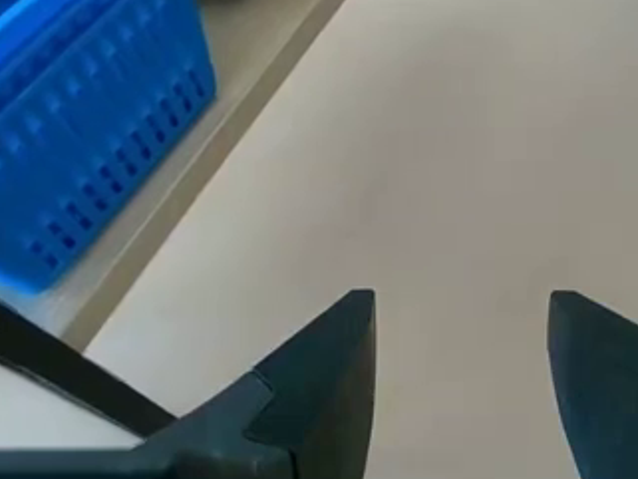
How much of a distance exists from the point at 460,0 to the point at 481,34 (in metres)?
0.043

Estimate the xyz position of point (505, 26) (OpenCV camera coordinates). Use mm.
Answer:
(126, -144, 416)

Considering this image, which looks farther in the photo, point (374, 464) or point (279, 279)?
point (279, 279)

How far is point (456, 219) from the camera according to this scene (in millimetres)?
345

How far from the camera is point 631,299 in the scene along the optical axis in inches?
11.38

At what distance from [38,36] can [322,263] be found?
0.221 metres

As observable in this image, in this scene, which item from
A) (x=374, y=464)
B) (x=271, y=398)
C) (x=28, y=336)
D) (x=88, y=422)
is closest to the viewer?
(x=271, y=398)

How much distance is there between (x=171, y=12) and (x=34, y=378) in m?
0.110

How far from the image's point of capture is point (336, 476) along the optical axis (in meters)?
0.077

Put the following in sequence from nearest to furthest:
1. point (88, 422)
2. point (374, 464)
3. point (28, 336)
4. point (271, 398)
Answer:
point (271, 398) < point (28, 336) < point (374, 464) < point (88, 422)

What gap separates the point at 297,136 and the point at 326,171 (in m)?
0.041

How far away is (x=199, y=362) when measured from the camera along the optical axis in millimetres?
351

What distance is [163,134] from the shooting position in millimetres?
211

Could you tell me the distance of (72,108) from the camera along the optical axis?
177mm

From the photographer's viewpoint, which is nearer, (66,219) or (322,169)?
(66,219)

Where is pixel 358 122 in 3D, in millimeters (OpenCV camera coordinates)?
(26, -75, 411)

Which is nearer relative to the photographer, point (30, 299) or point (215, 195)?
point (30, 299)

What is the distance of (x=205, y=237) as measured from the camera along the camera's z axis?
1.307 ft

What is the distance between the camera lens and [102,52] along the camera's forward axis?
7.00 inches

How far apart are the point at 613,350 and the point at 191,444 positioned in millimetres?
51

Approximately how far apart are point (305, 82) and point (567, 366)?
0.383 m

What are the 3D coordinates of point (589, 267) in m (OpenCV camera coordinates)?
(0.134, 0.014, 0.305)

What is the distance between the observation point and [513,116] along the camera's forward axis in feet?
1.220
